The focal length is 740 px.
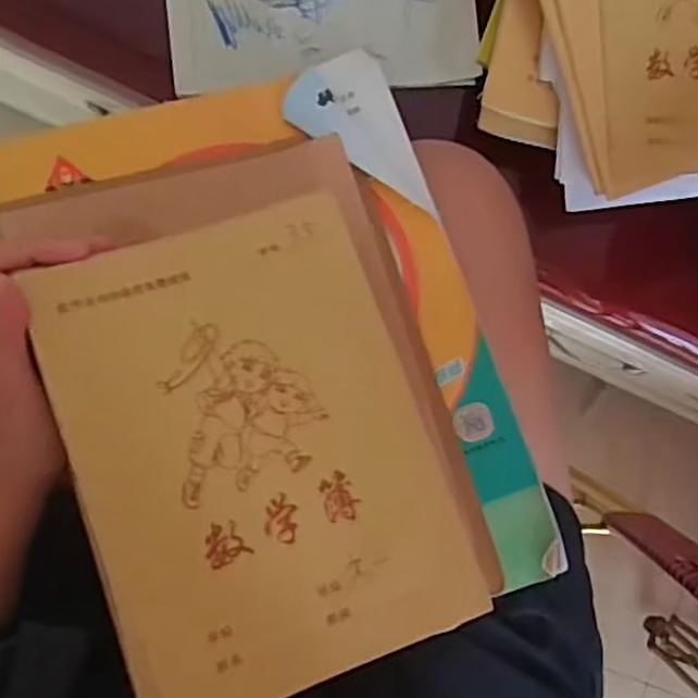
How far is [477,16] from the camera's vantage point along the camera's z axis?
52.7cm

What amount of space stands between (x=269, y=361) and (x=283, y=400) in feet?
0.064

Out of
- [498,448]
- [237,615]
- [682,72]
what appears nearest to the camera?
[237,615]

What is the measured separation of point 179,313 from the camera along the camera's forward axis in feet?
1.133

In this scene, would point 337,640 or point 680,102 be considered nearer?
point 337,640

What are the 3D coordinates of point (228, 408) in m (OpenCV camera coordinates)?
(-0.054, 0.028, 0.341)

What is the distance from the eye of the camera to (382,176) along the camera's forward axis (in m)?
0.388

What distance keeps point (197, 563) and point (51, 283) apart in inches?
5.39

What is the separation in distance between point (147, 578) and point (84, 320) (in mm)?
115

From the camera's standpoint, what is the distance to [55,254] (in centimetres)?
33.9

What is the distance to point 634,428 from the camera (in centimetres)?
96.6

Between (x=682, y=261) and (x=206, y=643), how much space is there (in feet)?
1.827

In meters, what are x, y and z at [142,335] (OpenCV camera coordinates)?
(-0.091, -0.005, 0.339)

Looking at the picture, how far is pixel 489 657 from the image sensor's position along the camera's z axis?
1.243ft

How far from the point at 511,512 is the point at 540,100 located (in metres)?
0.284

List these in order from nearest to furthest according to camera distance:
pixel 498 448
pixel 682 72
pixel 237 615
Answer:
pixel 237 615 < pixel 498 448 < pixel 682 72

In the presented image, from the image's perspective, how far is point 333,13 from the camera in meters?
0.527

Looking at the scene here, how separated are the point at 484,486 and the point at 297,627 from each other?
0.111 meters

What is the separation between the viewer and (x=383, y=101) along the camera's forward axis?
0.407m

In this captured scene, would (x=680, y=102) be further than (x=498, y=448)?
Yes

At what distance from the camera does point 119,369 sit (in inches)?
13.15

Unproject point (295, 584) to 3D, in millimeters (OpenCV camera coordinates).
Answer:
(-23, 105, 328)
